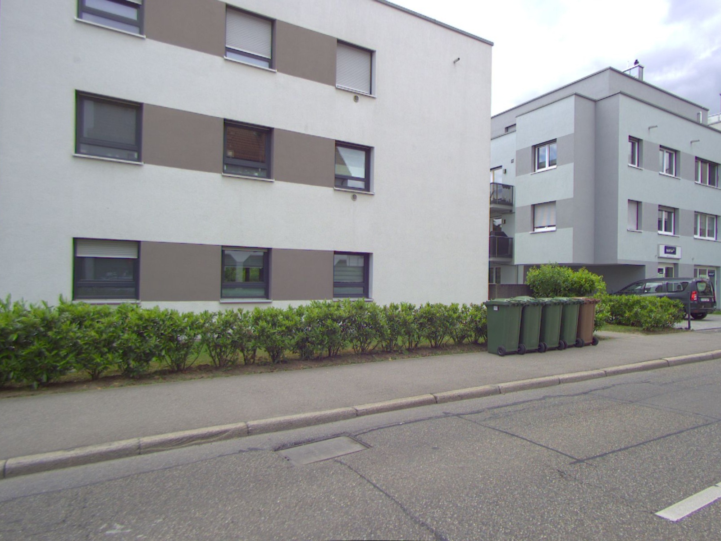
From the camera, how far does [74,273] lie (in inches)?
391

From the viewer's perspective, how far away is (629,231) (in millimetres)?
19695

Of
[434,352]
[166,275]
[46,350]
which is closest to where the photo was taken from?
[46,350]

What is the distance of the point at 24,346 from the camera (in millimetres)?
5666

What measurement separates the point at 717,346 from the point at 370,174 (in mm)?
9496

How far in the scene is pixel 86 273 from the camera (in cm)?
1008

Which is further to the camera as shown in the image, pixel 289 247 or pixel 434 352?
pixel 289 247

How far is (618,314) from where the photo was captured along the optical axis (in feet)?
46.6

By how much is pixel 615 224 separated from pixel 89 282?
1957cm

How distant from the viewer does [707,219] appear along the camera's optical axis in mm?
24095

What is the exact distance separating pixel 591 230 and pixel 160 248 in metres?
18.0

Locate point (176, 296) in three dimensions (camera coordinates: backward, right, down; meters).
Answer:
(-10.64, -4.33, 0.59)

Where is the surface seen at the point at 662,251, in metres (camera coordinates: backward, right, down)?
(-20.96, 14.62, -0.89)

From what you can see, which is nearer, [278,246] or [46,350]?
[46,350]

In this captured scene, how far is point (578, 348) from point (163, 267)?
932cm

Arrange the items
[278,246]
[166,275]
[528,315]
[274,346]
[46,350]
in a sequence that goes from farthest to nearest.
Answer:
[278,246]
[166,275]
[528,315]
[274,346]
[46,350]

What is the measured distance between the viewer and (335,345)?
829 cm

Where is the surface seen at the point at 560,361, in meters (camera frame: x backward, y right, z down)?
(-7.62, 3.49, 1.53)

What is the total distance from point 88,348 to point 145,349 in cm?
69

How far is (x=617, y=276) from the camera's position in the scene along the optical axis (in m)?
21.1

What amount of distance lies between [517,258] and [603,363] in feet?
48.6

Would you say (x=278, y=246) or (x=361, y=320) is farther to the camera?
(x=278, y=246)

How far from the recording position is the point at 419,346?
863 centimetres
